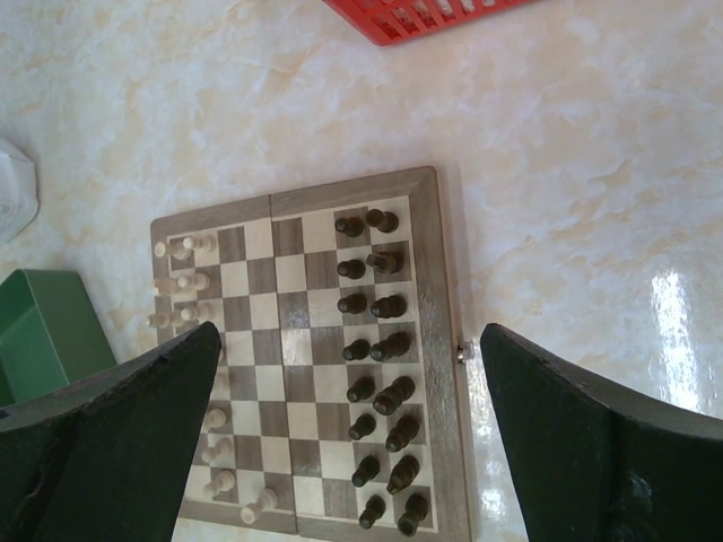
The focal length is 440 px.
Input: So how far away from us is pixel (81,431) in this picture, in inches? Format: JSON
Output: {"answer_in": 2.9}
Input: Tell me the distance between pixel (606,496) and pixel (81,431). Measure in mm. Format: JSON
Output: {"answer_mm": 91}
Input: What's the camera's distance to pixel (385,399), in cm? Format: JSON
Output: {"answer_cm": 29.5}
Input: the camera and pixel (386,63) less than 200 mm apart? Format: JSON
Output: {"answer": false}
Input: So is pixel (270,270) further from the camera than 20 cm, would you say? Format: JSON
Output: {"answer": true}
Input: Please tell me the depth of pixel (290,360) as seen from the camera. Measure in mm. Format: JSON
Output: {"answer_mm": 371}
